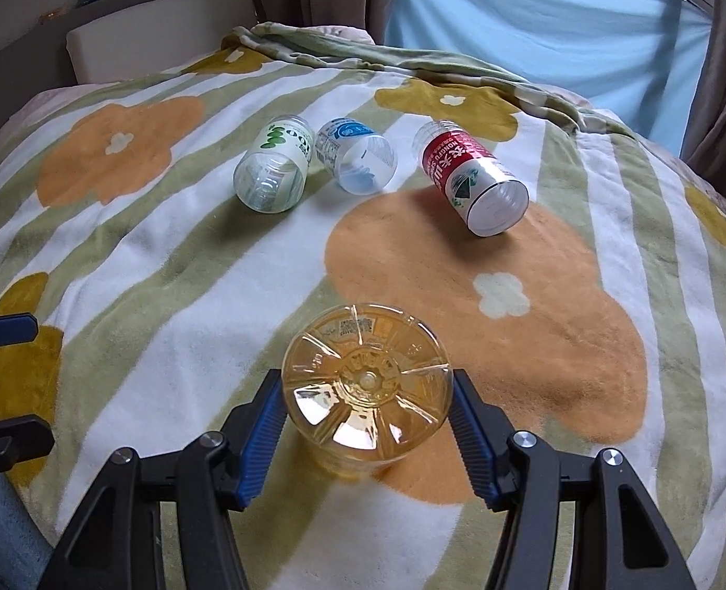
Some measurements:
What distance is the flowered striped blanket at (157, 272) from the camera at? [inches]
Its depth is about 9 inches.
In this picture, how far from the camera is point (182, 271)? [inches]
9 inches or so.
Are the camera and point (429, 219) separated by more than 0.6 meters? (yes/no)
No
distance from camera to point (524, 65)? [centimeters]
It's about 70 centimeters away.
